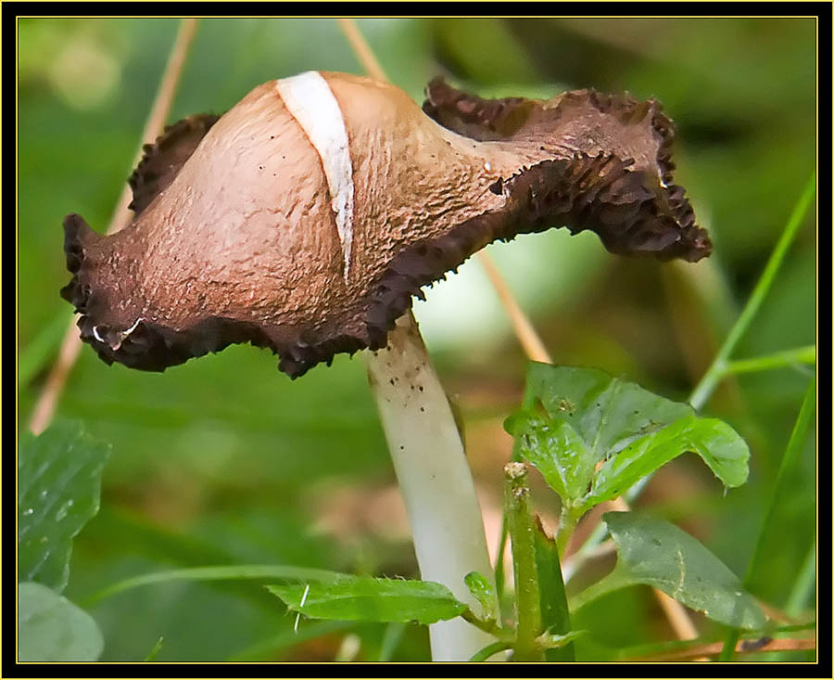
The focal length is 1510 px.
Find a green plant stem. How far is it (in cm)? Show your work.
Pixel: (774, 500)
Edges: (724, 659), (815, 380)
Apparent size = sqrt((815 - 724)^2 + (659 - 380)^2) = 293 px
Actual size ≈ 2.2 cm
Distance from the camera = focal length * actual size / apparent size = 1510 * 2.2 / 293 = 11.3 cm
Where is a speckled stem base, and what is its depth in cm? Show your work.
Pixel: (431, 480)
Edges: (398, 321), (470, 655)
Apparent size = sqrt((470 - 398)^2 + (655 - 321)^2) = 342 px
Actual size ≈ 2.5 cm
Distance from the camera = focal length * actual size / apparent size = 1510 * 2.5 / 342 = 11.0 cm
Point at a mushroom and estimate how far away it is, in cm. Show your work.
Pixel: (362, 248)
Edges: (66, 294), (682, 192)
Apparent size = sqrt((682 - 66)^2 + (294 - 192)^2) = 624 px
Actual size ≈ 4.4 cm
Distance from the camera = focal length * actual size / apparent size = 1510 * 4.4 / 624 = 10.6 cm
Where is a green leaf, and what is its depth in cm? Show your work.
Pixel: (220, 575)
Edges: (88, 601), (340, 573)
Apparent size = sqrt((340 - 88)^2 + (601 - 573)^2) = 254 px
Actual size ≈ 2.1 cm
Distance from the camera = focal length * actual size / apparent size = 1510 * 2.1 / 254 = 12.5 cm
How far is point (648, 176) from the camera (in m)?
0.110
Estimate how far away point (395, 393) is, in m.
0.112
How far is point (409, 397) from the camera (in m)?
0.112
